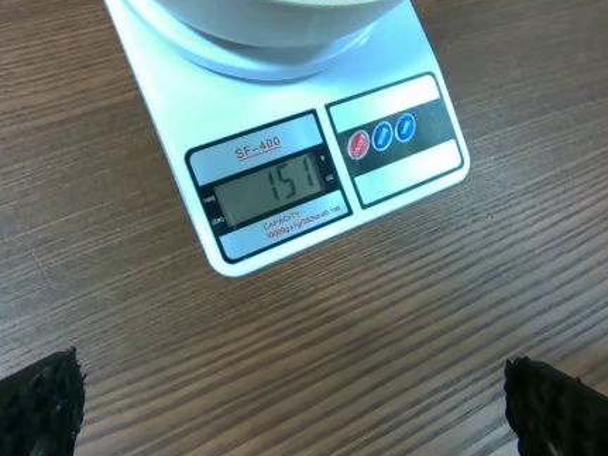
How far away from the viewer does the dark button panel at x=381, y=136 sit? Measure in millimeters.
234 millimeters.
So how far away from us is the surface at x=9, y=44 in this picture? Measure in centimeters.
21.2 centimeters from the camera.
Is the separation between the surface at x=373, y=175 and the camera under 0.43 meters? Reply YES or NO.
YES.
